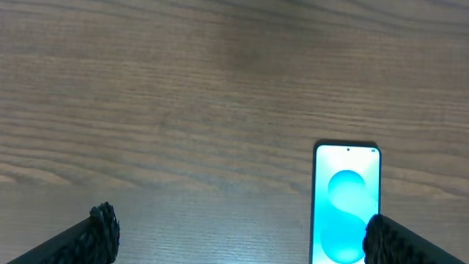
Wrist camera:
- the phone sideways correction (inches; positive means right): 4.6
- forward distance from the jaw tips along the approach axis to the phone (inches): 8.3
